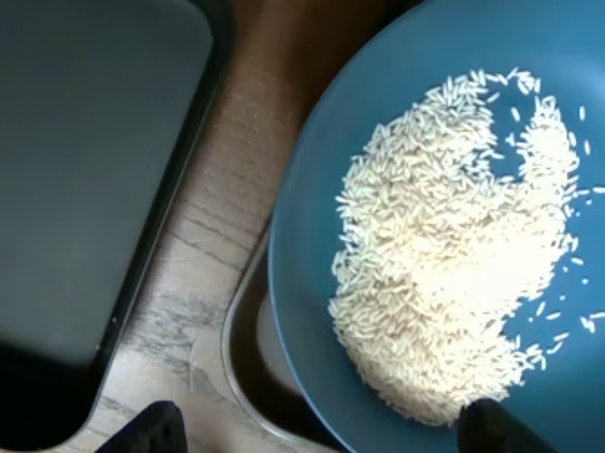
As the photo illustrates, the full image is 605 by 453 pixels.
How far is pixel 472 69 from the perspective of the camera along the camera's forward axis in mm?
232

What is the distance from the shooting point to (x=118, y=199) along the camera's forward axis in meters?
0.239

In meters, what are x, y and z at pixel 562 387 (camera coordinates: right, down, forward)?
(0.117, 0.073, 0.260)

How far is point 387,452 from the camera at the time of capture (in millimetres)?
227

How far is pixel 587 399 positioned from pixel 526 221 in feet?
0.278

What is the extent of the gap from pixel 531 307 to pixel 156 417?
21.1 centimetres

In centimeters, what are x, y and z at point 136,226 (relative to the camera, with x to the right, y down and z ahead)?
(-6.7, 0.0, 24.2)

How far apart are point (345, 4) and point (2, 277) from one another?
177mm

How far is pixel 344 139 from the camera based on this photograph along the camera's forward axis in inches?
8.87

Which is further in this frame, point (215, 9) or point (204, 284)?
point (204, 284)

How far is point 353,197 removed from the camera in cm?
23.9

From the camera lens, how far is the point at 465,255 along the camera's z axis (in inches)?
9.69

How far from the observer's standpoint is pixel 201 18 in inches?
8.97

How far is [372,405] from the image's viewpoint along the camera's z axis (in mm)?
243

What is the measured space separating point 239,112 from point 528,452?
0.189 meters

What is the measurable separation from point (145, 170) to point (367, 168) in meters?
0.089

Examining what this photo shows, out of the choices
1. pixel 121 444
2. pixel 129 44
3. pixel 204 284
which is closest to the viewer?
pixel 121 444

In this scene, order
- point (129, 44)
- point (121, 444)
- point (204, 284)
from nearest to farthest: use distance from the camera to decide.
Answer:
point (121, 444), point (129, 44), point (204, 284)

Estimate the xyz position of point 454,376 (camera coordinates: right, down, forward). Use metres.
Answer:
(0.066, 0.065, 0.254)

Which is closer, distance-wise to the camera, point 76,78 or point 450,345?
point 76,78

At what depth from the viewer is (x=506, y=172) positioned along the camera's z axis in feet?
0.796

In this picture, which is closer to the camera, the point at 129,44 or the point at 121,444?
the point at 121,444

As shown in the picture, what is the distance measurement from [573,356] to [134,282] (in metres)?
0.197
